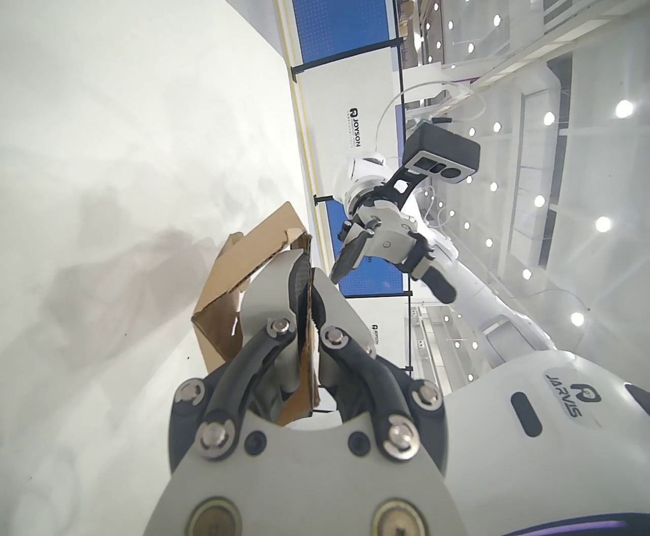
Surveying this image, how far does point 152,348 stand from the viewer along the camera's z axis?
0.22m

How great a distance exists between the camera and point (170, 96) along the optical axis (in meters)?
0.24

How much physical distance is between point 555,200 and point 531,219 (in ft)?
1.76

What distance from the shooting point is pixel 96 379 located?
6.59 inches

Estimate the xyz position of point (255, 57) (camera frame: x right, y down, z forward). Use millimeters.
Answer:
(-102, -401, 433)

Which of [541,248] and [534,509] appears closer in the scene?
[534,509]

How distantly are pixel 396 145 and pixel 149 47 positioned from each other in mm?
2955

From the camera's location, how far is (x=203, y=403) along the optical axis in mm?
69

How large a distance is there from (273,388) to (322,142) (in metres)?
3.18

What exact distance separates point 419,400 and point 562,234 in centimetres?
541.8

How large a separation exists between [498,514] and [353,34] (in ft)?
11.15

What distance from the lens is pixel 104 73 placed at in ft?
0.58

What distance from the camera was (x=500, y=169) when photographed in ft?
15.31

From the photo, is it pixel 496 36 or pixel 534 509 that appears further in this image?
pixel 496 36

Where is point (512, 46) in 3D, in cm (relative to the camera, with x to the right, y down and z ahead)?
(323.6, -361.9, 346.9)

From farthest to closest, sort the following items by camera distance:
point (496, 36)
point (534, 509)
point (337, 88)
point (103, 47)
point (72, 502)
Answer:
point (496, 36) → point (337, 88) → point (534, 509) → point (103, 47) → point (72, 502)

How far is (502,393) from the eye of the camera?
0.36 m

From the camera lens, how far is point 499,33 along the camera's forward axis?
11.927 feet

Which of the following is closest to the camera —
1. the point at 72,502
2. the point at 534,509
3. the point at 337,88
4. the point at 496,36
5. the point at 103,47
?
the point at 72,502

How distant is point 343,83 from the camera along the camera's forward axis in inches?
99.38

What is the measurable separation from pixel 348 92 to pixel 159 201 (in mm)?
3026

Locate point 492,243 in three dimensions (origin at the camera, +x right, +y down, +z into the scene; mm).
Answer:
(3971, -622, 5169)

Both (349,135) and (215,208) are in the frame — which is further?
(349,135)
